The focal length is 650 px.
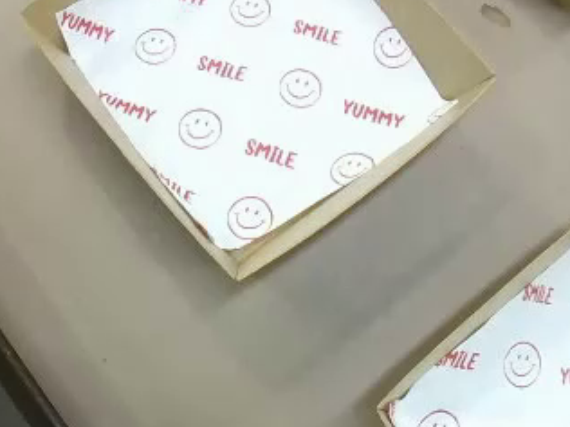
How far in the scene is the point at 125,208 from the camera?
25.9 cm

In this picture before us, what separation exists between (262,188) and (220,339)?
0.207 feet

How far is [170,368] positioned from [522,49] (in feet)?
0.71

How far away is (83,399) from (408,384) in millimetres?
124

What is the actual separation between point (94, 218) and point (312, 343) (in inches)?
3.96

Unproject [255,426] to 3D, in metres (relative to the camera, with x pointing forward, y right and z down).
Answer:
(0.240, -0.010, 0.081)

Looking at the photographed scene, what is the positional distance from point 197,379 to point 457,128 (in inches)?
6.03

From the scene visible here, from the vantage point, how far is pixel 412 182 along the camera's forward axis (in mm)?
272

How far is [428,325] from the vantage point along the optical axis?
256 mm

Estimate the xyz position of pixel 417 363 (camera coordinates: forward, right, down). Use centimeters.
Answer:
(25.2, 5.4, 5.8)

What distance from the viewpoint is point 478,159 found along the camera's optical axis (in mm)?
277

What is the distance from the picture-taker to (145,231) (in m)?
0.26

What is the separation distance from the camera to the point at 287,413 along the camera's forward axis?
242mm

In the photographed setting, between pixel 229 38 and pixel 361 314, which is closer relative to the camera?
pixel 361 314

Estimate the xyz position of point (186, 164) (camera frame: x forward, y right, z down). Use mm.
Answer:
(265, -40, -20)

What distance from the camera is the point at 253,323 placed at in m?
0.25

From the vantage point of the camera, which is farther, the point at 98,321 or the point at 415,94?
the point at 415,94

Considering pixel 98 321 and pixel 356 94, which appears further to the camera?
pixel 356 94

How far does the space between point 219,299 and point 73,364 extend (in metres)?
0.06

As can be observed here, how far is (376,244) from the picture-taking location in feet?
0.86

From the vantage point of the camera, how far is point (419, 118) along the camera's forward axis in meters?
0.28
